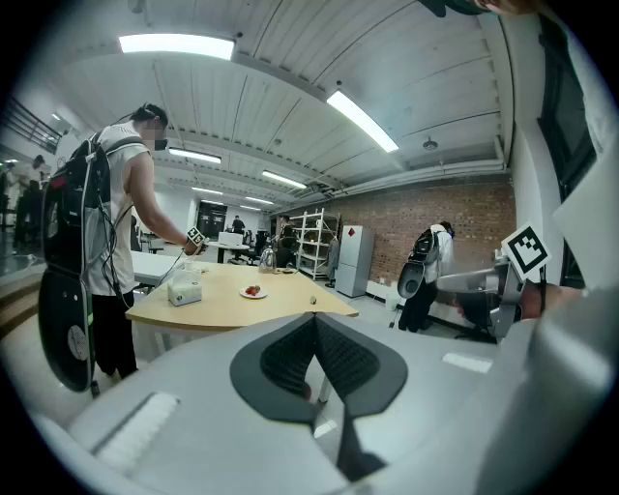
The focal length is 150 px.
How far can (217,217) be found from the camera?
16.281ft

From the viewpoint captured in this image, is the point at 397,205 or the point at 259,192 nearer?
the point at 397,205

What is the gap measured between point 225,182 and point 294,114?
4100 mm

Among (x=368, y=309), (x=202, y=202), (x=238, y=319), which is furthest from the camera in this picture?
(x=202, y=202)

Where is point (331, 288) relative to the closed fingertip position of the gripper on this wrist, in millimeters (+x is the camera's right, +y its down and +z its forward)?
(454, 1025, 3249)

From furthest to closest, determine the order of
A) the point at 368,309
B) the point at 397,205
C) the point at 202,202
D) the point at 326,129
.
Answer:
the point at 202,202, the point at 397,205, the point at 368,309, the point at 326,129

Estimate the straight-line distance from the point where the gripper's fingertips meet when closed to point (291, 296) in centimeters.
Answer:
74.8

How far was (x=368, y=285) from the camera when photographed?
3154 millimetres

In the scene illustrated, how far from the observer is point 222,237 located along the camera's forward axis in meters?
2.773

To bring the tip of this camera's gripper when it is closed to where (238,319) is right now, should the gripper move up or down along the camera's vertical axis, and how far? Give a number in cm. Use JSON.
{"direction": "down", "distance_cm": 23.4}

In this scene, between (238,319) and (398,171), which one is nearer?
(238,319)

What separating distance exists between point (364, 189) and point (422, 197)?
133.9cm

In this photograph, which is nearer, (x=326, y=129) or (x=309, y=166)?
(x=326, y=129)

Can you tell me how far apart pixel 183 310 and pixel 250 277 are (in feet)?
1.923

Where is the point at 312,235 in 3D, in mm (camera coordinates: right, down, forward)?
(34, -263, 4764)

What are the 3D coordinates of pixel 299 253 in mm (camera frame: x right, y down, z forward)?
(-400, 334, 4632)

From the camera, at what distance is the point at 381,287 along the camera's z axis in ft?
9.523

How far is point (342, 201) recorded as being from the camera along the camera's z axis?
412.2 centimetres

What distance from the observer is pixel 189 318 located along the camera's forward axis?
0.388 m

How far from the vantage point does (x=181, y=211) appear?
440.2 cm

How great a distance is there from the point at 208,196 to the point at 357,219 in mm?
5287

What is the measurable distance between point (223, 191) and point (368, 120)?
17.628 feet

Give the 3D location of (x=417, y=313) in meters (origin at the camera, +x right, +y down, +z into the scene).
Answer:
(1.346, 0.901, 1.517)

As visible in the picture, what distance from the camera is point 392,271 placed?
277.3cm

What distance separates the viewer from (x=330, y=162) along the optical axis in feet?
9.962

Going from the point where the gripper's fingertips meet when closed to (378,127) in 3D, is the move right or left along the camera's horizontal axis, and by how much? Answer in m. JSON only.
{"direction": "right", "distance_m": 0.767}

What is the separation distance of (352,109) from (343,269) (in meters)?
2.746
